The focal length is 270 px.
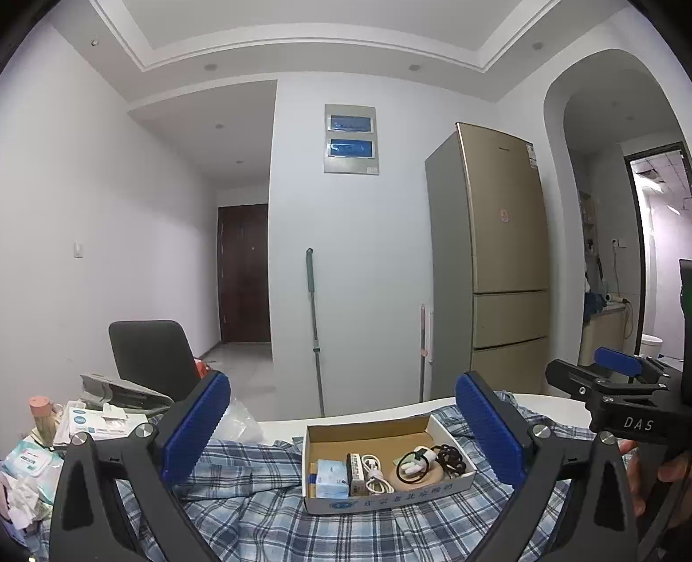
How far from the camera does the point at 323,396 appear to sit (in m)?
1.486

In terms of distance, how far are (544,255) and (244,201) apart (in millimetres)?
3987

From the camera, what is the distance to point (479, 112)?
1.629 m

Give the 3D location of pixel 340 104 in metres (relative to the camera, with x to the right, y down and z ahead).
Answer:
(-0.035, -1.141, 1.492)

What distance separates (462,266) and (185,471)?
1298 millimetres

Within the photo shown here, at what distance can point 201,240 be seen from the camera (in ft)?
10.746

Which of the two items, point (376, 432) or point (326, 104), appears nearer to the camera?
point (376, 432)

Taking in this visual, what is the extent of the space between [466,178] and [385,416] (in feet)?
3.407

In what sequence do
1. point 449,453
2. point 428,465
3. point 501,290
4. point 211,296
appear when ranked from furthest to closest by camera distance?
point 211,296 → point 501,290 → point 449,453 → point 428,465

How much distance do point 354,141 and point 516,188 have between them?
0.965 metres

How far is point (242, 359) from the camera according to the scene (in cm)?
326.0

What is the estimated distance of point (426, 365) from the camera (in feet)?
5.138

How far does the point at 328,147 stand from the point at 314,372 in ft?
4.345

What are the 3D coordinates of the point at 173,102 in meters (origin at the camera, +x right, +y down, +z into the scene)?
(-1.311, -1.393, 1.438)

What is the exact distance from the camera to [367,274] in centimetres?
152.8

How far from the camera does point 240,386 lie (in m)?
2.393

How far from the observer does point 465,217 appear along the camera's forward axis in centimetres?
114.3

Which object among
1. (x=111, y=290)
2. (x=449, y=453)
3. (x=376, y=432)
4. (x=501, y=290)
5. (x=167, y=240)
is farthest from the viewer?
(x=167, y=240)

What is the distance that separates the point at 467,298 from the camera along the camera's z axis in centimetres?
116.3

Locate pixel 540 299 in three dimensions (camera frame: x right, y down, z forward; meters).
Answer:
(0.992, 0.081, 1.127)

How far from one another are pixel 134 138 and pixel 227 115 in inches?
33.32

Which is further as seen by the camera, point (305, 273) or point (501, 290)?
point (305, 273)

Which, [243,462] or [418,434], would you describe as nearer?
[243,462]
